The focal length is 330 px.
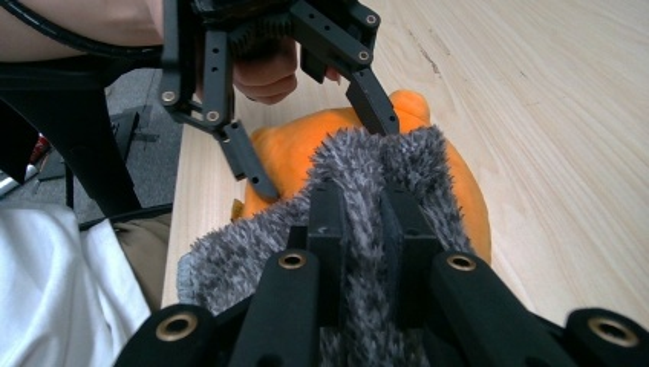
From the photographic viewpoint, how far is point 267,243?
96mm

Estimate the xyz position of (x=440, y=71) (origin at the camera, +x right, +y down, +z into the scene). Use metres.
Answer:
(0.122, -0.119, 0.346)

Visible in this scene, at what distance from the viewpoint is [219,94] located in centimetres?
15.2

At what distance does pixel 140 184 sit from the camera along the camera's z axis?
1165 mm

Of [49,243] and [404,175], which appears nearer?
[404,175]

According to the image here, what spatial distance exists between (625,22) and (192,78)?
48.3 cm

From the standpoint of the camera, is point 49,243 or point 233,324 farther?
point 49,243

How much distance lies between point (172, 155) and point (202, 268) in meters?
1.27

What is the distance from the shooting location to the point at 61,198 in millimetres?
1112

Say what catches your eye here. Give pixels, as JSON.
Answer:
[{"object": "orange plush", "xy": [306, 146]}]

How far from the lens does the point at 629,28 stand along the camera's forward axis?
14.62 inches

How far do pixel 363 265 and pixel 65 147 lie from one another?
471 millimetres

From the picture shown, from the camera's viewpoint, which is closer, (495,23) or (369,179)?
(369,179)

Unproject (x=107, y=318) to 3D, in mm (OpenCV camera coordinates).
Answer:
(-178, 111, 271)

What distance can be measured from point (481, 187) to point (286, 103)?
194mm

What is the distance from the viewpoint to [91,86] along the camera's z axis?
1.006 ft

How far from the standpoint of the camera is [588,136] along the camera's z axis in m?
0.28

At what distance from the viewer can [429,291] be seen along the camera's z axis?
0.07m
